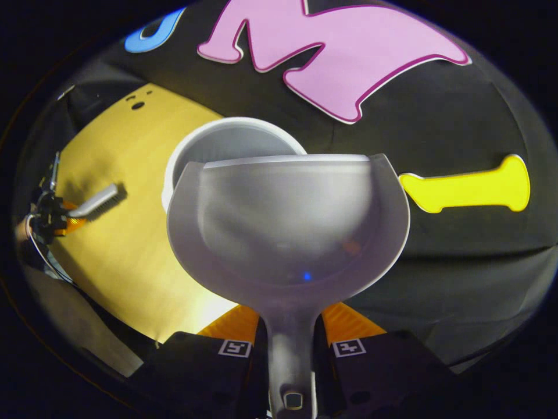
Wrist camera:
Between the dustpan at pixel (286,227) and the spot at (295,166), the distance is 0.068 m.
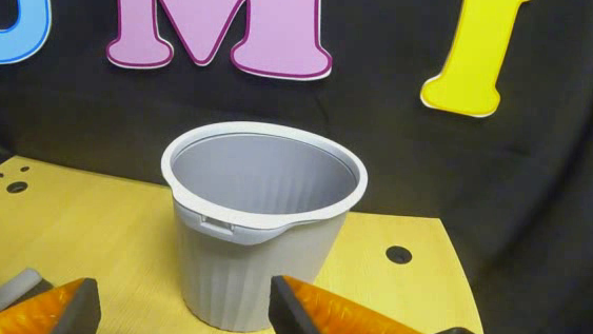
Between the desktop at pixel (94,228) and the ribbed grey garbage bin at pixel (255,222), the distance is 0.417 m.
